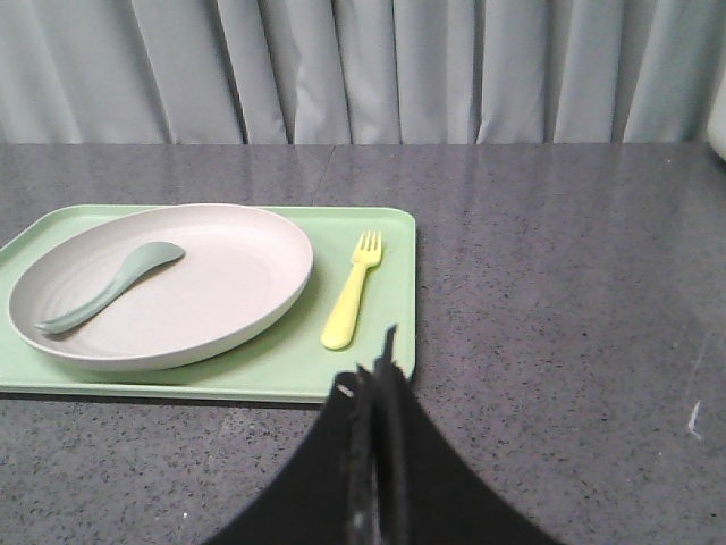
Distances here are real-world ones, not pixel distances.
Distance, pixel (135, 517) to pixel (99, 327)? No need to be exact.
approximately 7 in

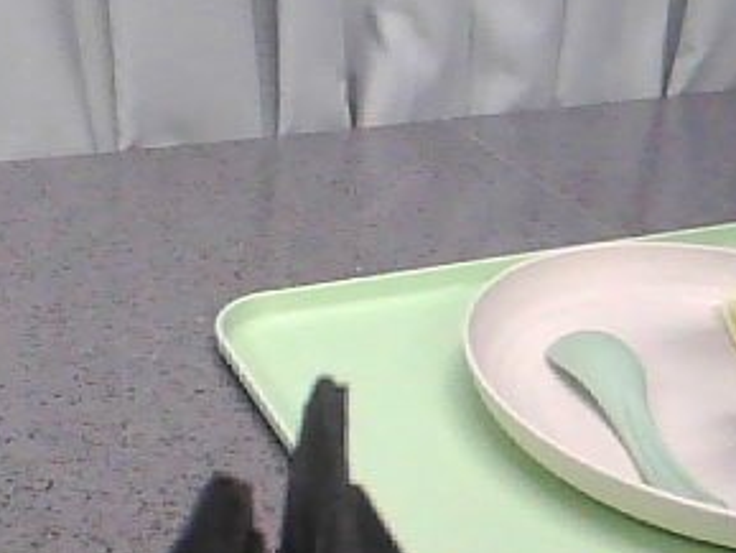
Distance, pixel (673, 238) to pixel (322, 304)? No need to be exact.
approximately 8 in

